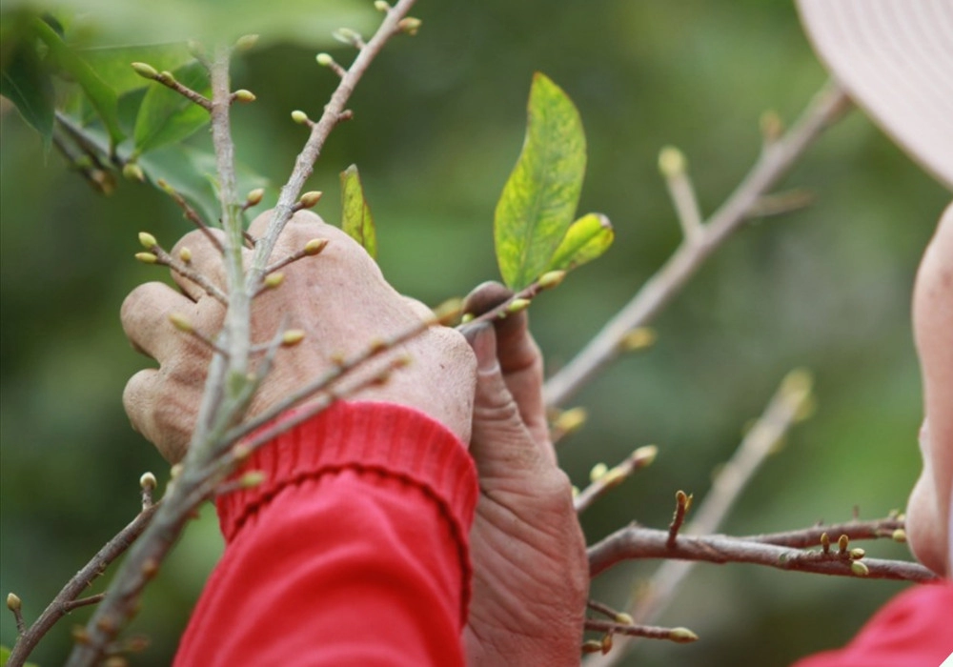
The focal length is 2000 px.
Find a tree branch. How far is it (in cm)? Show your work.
Position in the image: (699, 246)
Opposite edges: (550, 403), (841, 91)
Span in the image = sqrt((841 - 550)^2 + (403 - 91)^2) = 427 px
Physical span: about 21.1 cm
Distance = focal length * physical span / span in the image = 2000 * 21.1 / 427 = 98.8 cm
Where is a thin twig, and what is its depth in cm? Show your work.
Position in the image: (737, 555)
Opposite edges: (591, 546), (937, 577)
Span in the image = sqrt((937 - 591)^2 + (577 - 546)^2) = 347 px
Physical span: about 12.3 cm
Distance = focal length * physical span / span in the image = 2000 * 12.3 / 347 = 70.9 cm
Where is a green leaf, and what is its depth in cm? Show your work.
Position in the image: (541, 185)
Opposite edges: (517, 288), (560, 90)
Span in the image = sqrt((560 - 517)^2 + (288 - 90)^2) = 203 px
Physical span: about 7.3 cm
Distance = focal length * physical span / span in the image = 2000 * 7.3 / 203 = 71.9 cm
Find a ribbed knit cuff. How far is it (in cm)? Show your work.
Position in the image: (361, 451)
Opposite edges: (243, 466), (468, 456)
Span in the image = sqrt((468 - 243)^2 + (466 - 456)^2) = 225 px
Physical span: about 6.8 cm
Distance = focal length * physical span / span in the image = 2000 * 6.8 / 225 = 60.4 cm
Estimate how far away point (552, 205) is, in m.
0.719
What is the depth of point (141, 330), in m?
0.672
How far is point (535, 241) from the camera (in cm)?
72.2
